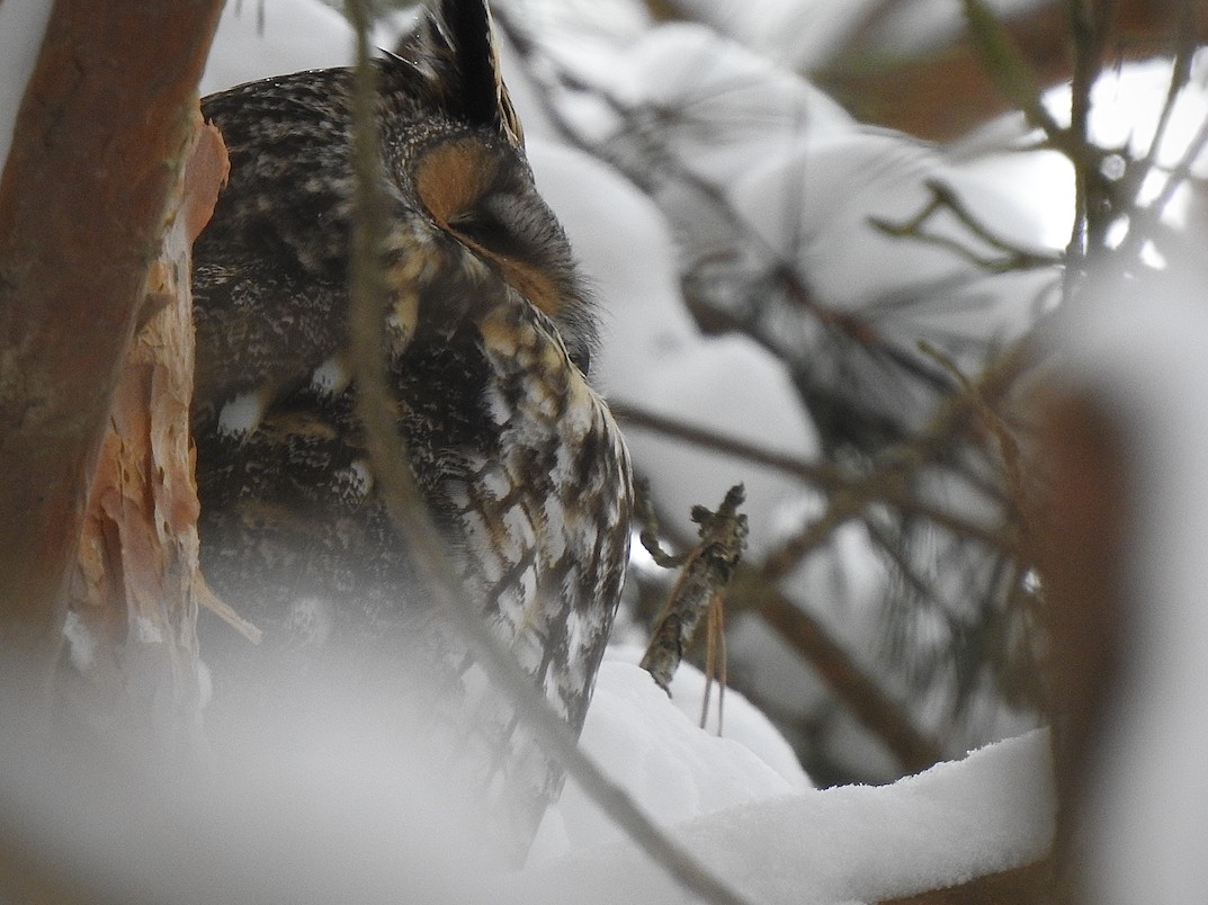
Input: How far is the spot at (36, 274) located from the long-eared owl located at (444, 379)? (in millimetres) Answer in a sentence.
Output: The vector from the spot at (36, 274) to the long-eared owl located at (444, 379) has a length of 174 mm.
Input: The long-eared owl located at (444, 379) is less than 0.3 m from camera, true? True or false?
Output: false
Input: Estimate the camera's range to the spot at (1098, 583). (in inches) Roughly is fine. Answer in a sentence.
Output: The range from the camera to the spot at (1098, 583) is 13 in.
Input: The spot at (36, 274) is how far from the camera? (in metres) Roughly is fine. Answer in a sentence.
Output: Looking through the camera, the spot at (36, 274) is about 0.41 m away.
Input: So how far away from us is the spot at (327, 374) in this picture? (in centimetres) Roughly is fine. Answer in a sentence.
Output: From the viewpoint of this photo, the spot at (327, 374) is 55 cm away.
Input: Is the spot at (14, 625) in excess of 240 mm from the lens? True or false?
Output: true
